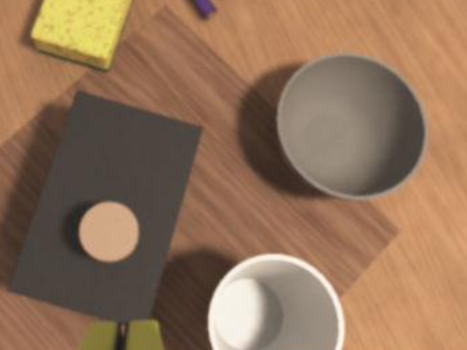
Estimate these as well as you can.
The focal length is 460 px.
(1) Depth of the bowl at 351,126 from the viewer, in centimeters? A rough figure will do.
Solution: 44 cm.
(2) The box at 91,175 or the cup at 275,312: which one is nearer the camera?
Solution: The box.
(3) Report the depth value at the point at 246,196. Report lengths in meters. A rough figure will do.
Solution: 0.41 m.
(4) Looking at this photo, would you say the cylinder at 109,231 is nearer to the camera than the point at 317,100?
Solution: Yes.
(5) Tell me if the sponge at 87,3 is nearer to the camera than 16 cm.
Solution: No.
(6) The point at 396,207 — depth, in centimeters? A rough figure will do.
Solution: 43 cm.
